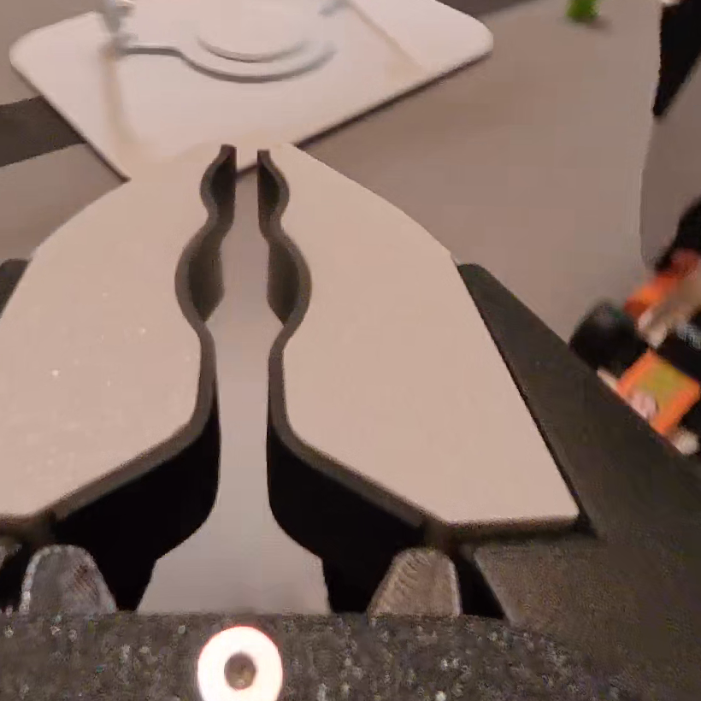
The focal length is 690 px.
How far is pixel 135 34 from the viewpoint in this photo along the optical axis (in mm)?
331

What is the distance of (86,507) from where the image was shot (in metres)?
0.065

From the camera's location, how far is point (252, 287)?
249 millimetres

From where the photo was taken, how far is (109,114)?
0.294 metres

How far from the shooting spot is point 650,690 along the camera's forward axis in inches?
2.49

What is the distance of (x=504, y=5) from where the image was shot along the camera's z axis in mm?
395
